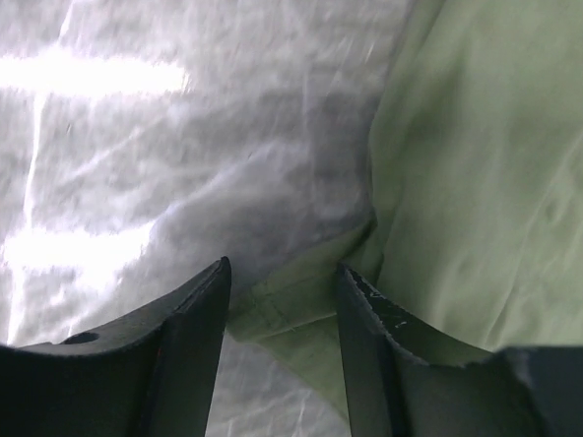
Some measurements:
The distance between the camera and the point at [155, 309] comes out to 94 mm.
From the viewpoint of this photo, the point at [441, 318] is 160 mm away.
The point at [132, 91] is at a depth of 131 mm.
The camera sees the point at [542, 409] at a depth of 30 mm.
The straight-line distance between the point at [132, 91] and the point at [155, 309] is 78 mm.
The point at [526, 133] sits 154 mm from the camera.
